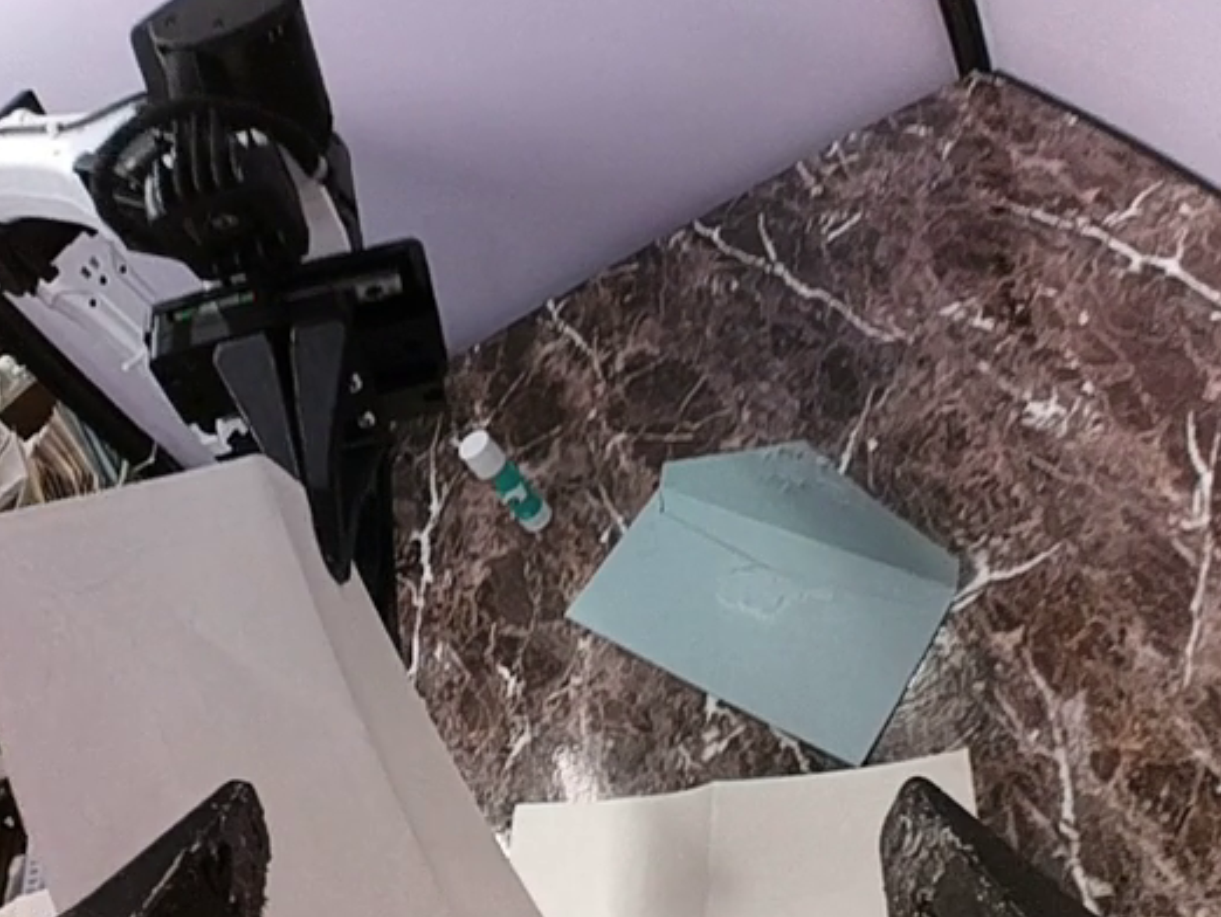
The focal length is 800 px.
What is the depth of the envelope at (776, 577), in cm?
44.8
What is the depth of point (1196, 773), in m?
0.264
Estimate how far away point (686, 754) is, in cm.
40.8
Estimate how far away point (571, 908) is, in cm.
37.1
